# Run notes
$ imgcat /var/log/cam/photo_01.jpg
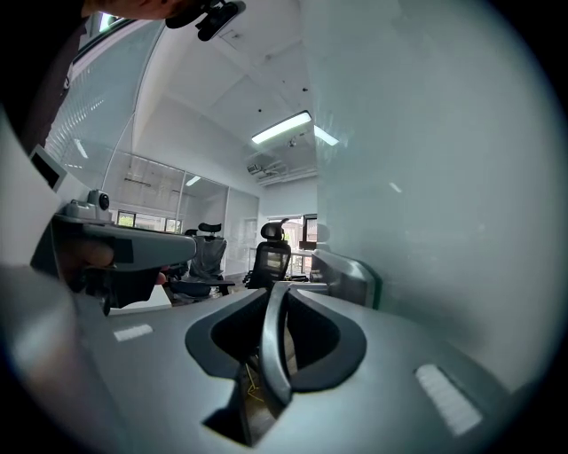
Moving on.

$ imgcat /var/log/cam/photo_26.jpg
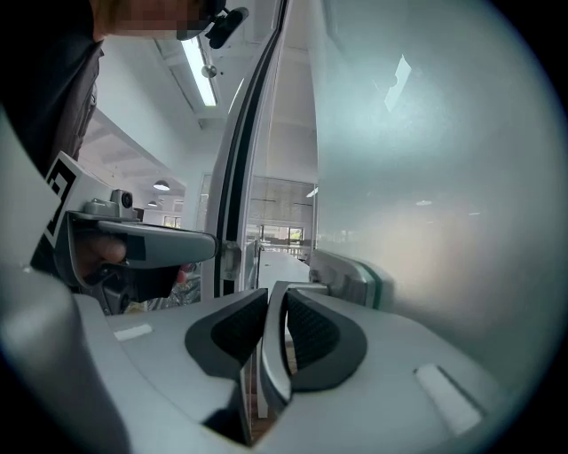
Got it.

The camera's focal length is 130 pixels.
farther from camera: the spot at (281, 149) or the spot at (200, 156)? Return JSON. {"result": "spot at (281, 149)"}
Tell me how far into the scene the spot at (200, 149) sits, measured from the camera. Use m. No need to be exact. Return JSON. {"result_m": 2.4}
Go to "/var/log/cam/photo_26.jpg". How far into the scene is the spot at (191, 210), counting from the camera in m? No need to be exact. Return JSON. {"result_m": 2.6}
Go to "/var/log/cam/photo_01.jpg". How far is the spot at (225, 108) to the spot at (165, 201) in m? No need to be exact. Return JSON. {"result_m": 2.4}
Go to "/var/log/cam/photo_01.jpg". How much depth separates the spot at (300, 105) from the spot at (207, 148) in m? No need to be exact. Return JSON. {"result_m": 0.7}
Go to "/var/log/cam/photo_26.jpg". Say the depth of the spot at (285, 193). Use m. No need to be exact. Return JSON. {"result_m": 3.2}
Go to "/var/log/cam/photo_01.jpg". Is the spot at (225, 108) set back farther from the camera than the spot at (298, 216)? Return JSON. {"result": false}
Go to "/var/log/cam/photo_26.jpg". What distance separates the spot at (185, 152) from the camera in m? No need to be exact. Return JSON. {"result_m": 2.3}
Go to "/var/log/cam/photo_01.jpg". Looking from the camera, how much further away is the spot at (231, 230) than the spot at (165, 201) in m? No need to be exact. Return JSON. {"result_m": 1.4}
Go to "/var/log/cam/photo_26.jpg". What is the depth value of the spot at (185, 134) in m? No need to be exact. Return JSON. {"result_m": 2.2}
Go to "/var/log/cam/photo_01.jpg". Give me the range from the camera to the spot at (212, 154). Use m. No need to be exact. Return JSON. {"result_m": 3.0}
